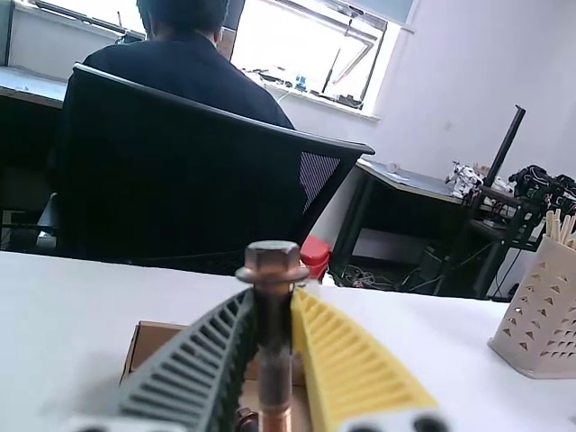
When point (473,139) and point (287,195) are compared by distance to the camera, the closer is point (287,195).
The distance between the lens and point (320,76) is 1.97 m.
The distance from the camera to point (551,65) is 2.01 m.
